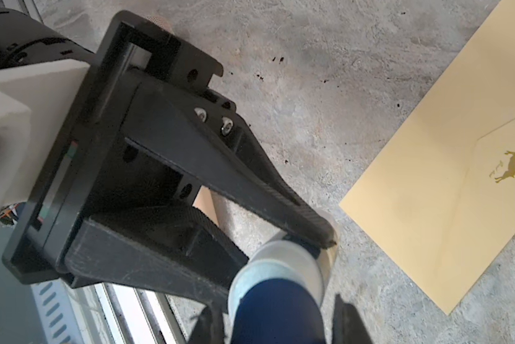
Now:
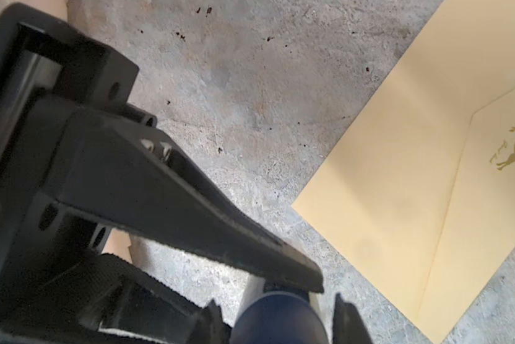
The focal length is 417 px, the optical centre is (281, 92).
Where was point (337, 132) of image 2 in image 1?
[374, 151]
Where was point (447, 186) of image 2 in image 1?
[457, 195]
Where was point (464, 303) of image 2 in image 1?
[469, 283]
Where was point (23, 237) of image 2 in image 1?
moved
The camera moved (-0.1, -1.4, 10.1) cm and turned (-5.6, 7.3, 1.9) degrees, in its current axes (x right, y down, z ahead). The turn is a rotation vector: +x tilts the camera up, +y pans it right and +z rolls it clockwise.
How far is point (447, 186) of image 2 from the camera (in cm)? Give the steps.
Match in image 1: (457, 195)
Lens distortion: small, but non-square pixels can throw off triangulation
Depth ≈ 24.5 cm
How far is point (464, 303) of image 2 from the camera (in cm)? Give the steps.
Match in image 1: (469, 283)
Lens distortion: small, but non-square pixels can throw off triangulation
Depth ≈ 23.3 cm
